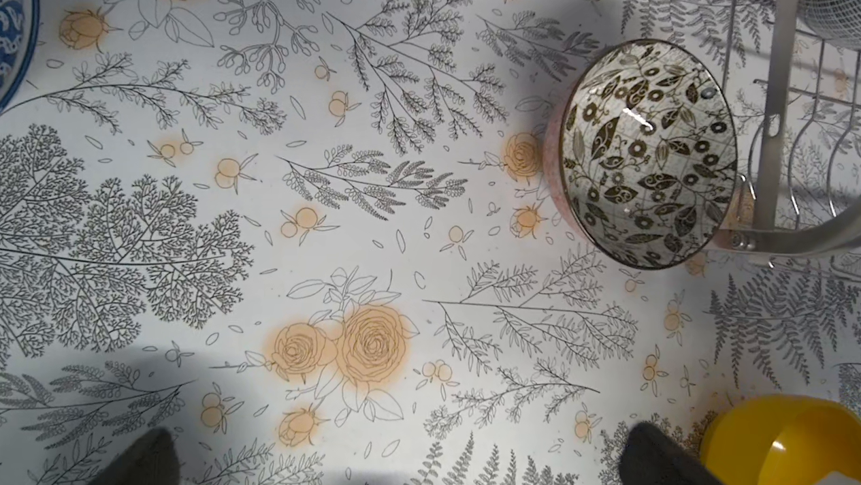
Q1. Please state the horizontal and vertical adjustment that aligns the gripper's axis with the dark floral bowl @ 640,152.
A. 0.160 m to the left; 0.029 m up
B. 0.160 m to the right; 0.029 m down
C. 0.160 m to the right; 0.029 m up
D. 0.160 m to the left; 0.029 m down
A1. B. 0.160 m to the right; 0.029 m down

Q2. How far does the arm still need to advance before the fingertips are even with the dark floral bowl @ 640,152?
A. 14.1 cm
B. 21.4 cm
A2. B. 21.4 cm

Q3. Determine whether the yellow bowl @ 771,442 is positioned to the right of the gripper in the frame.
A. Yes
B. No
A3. A. Yes

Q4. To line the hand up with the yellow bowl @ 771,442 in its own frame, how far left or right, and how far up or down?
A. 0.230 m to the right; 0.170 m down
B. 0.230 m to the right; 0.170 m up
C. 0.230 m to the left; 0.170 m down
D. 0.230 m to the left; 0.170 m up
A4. A. 0.230 m to the right; 0.170 m down

